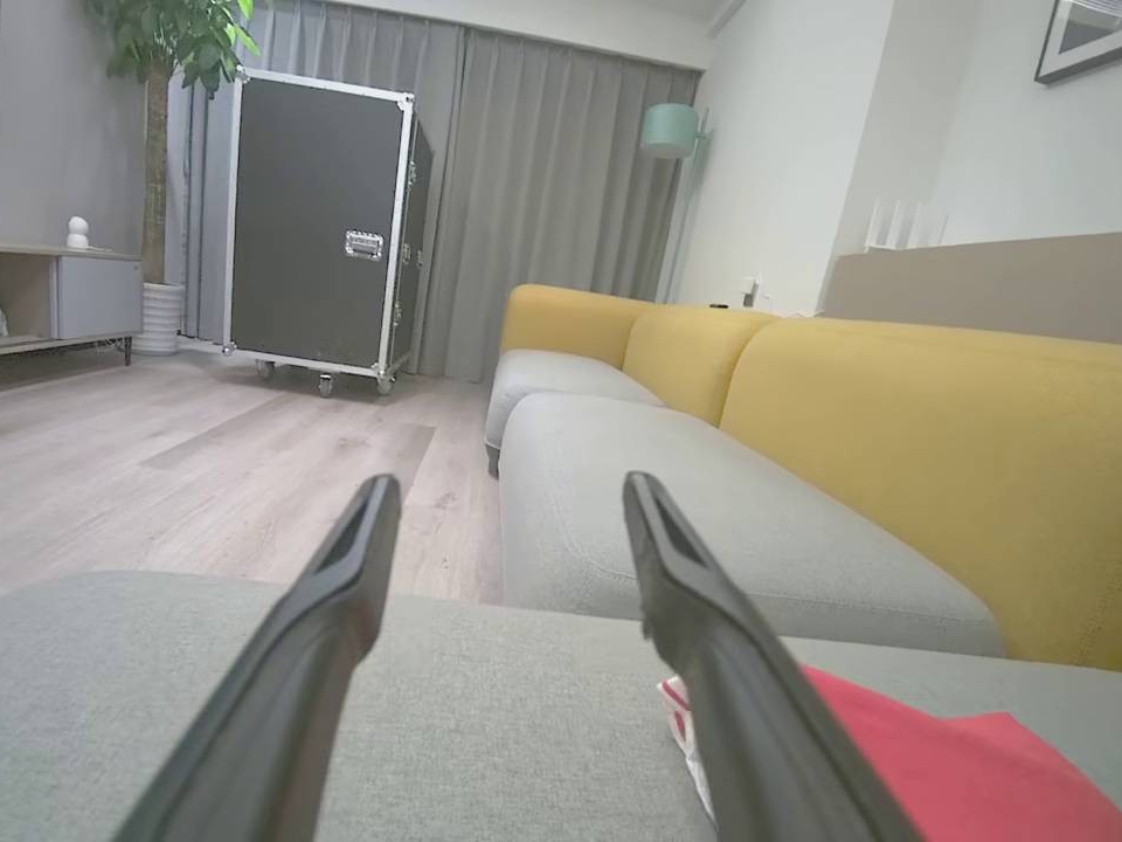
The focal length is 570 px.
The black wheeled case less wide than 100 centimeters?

yes

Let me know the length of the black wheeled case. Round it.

117 centimeters

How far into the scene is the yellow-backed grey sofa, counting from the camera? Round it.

88 centimeters

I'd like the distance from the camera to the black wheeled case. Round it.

239 centimeters

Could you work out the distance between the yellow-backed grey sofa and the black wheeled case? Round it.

229 centimeters

